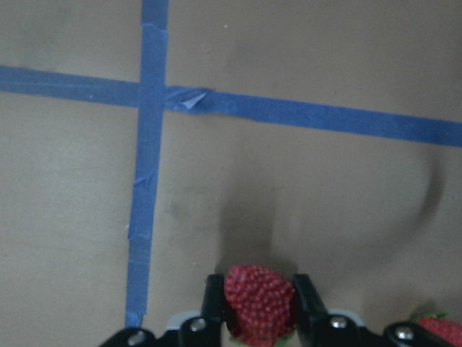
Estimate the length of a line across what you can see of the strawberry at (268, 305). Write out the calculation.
Physical size: about 2.5 cm
Endpoints: (229, 305), (291, 305)
Apparent size = 291 - 229 = 62 px
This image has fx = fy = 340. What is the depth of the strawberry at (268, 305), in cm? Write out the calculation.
Depth = focal length * physical size / apparent size = 340 * 2.5 / 62 = 13.7 cm
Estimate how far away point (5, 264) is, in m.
0.15
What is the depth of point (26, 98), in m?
0.14
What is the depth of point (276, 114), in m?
0.14
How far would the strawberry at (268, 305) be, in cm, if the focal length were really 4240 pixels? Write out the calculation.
Depth = focal length * physical size / apparent size = 4240 * 2.5 / 62 = 171.0 cm
